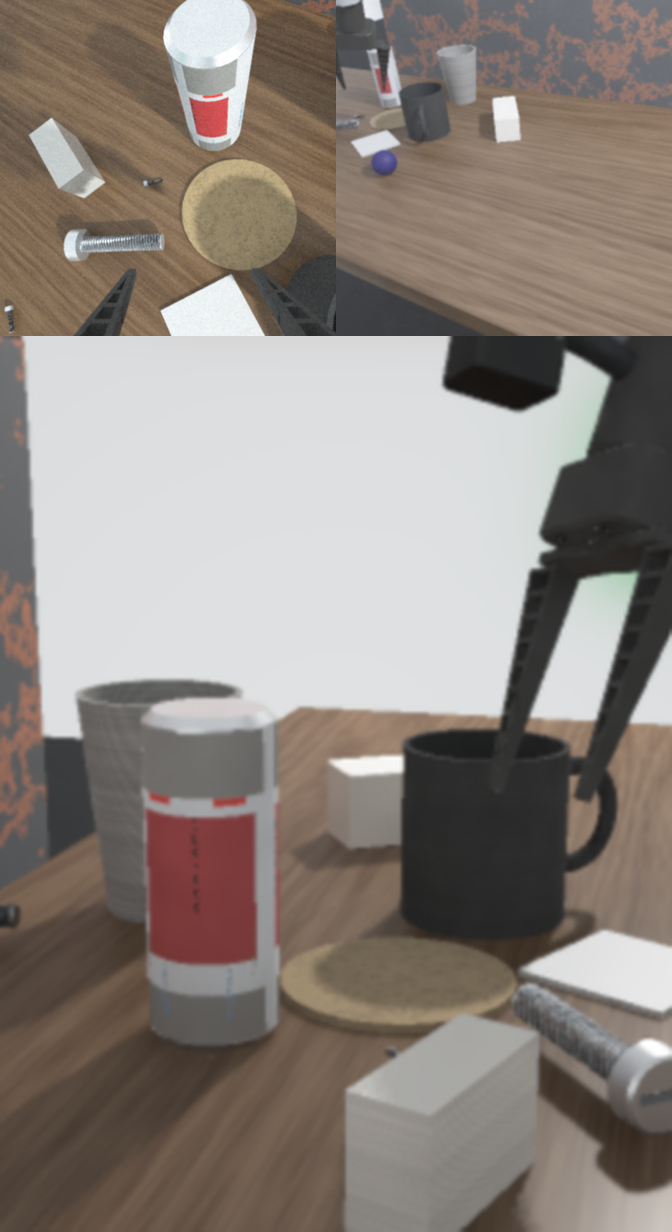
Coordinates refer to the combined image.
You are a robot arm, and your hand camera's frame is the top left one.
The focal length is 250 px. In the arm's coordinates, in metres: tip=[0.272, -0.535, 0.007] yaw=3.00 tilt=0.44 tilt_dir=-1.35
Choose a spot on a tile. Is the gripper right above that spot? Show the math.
Tile: pixel (218, 329)
Spot straight below the gripper: (204, 263)
Error right in the picture ≈ 0.010 m
Error up in the picture ≈ -0.054 m
Picture right, in the arm's axes = (cos(yaw), sin(yaw)) = (cos(3.00), sin(3.00)) = (-0.990, 0.141)
Picture up, in the arm's axes = (-sin(yaw), cos(yaw)) = (-0.141, -0.990)
Move = error right × picture right + error up × picture up = 0.010 × (-0.990, 0.141) + (-0.054) × (-0.141, -0.990) = (-0.002, 0.055) m
Goal = tip + move = (0.272, -0.535) + (-0.002, 0.055) = (0.270, -0.480) m
Distance to move = √((-0.002)² + 0.055²) = 0.055 m
Lined up (within 0.02 m)? 0.055 ≥ 0.02, so no
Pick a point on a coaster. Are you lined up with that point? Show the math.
Coaster: pixel (239, 215)
Spot straight below the gripper: (204, 263)
Error right in the picture ≈ 0.035 m
Error up in the picture ≈ 0.044 m
Picture right, in the arm's axes = (cos(yaw), sin(yaw)) = (cos(3.00), sin(3.00)) = (-0.990, 0.141)
Picture up, in the arm's axes = (-sin(yaw), cos(yaw)) = (-0.141, -0.990)
Move = error right × picture right + error up × picture up = 0.035 × (-0.990, 0.141) + 0.044 × (-0.141, -0.990) = (-0.041, -0.039) m
Goal = tip + move = (0.272, -0.535) + (-0.041, -0.039) = (0.231, -0.574) m
Distance to move = √((-0.041)² + (-0.039)²) = 0.057 m
Lined up (within 0.02 m)? 0.057 ≥ 0.02, so no
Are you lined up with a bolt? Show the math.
Bolt: pixel (151, 183)
Spot straight below the gripper: (204, 263)
Error right in the picture ≈ -0.051 m
Error up in the picture ≈ 0.080 m
Picture right, in the arm's axes = (cos(yaw), sin(yaw)) = (cos(3.00), sin(3.00)) = (-0.990, 0.141)
Picture up, in the arm's axes = (-sin(yaw), cos(yaw)) = (-0.141, -0.990)
Move = error right × picture right + error up × picture up = -0.051 × (-0.990, 0.141) + 0.080 × (-0.141, -0.990) = (0.039, -0.086) m
Goal = tip + move = (0.272, -0.535) + (0.039, -0.086) = (0.311, -0.621) m
Distance to move = √(0.039² + (-0.086)²) = 0.094 m
Lined up (within 0.02 m)? 0.094 ≥ 0.02, so no
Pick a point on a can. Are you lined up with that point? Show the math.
Can: pixel (211, 64)
Spot straight below the gripper: (204, 263)
Error right in the picture ≈ 0.018 m
Error up in the picture ≈ 0.111 m
Picture right, in the arm's axes = (cos(yaw), sin(yaw)) = (cos(3.00), sin(3.00)) = (-0.990, 0.141)
Picture up, in the arm's axes = (-sin(yaw), cos(yaw)) = (-0.141, -0.990)
Move = error right × picture right + error up × picture up = 0.018 × (-0.990, 0.141) + 0.111 × (-0.141, -0.990) = (-0.033, -0.107) m
Goal = tip + move = (0.272, -0.535) + (-0.033, -0.107) = (0.239, -0.642) m
Distance to move = √((-0.033)² + (-0.107)²) = 0.112 m
Lined up (within 0.02 m)? 0.112 ≥ 0.02, so no
